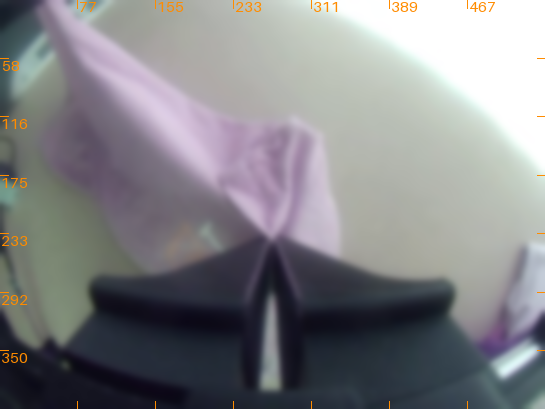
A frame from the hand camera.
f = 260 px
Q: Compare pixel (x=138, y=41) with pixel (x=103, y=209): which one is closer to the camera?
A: Pixel (x=103, y=209).
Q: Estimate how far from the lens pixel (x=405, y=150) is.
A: 10.8 inches.
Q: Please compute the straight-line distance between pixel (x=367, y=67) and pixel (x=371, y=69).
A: 0.3 inches.
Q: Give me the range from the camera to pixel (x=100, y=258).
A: 11.1 inches.
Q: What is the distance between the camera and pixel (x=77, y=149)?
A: 11.4 inches.
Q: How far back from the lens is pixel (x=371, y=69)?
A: 12.0 inches.
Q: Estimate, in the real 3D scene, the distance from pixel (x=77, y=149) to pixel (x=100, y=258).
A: 6.2 inches.
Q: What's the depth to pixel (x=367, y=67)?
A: 12.0 inches.
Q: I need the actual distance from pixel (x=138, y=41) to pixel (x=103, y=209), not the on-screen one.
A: 12.8 inches.
